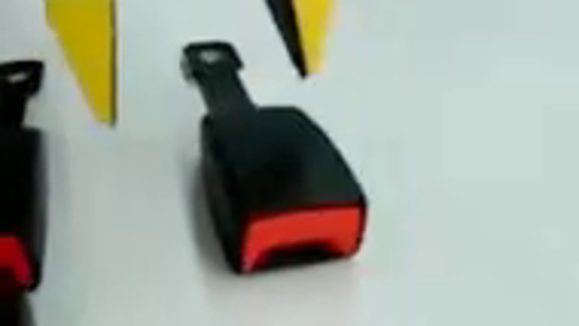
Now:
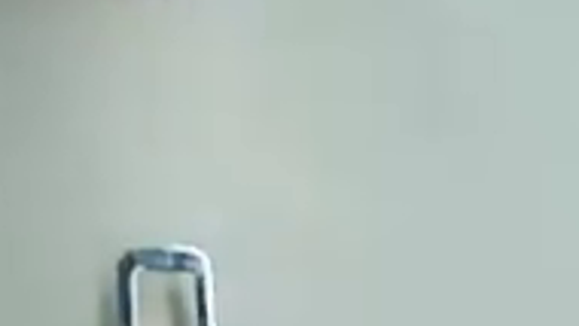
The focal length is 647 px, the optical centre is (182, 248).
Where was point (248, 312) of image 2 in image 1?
out of view
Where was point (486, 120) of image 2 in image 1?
out of view
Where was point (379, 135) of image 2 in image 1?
out of view
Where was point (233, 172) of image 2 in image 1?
out of view
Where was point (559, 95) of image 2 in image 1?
out of view
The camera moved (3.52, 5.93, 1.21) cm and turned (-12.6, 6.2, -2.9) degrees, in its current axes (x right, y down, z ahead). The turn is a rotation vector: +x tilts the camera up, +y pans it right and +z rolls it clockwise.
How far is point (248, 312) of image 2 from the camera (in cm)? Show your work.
Match in image 1: out of view, so can't triangulate
Depth ~ 16.1 cm
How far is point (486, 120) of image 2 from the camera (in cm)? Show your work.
Match in image 1: out of view, so can't triangulate
Depth ~ 21.0 cm
